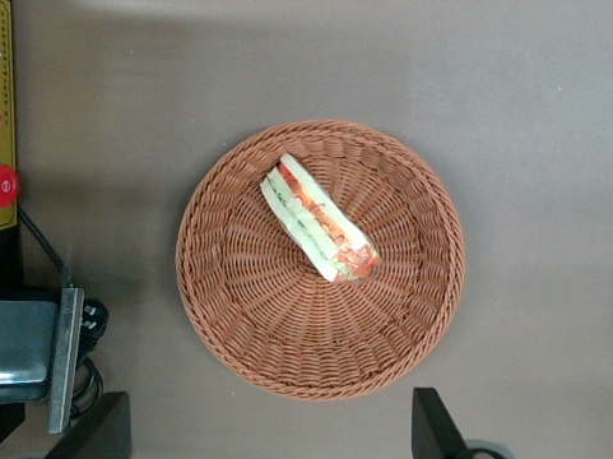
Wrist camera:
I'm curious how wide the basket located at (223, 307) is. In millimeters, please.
roughly 280mm
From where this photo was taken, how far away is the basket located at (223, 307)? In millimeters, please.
It's about 504mm away.
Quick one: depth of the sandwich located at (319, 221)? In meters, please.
I'd say 0.451m.
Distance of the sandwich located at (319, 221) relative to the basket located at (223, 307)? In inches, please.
roughly 5.7in
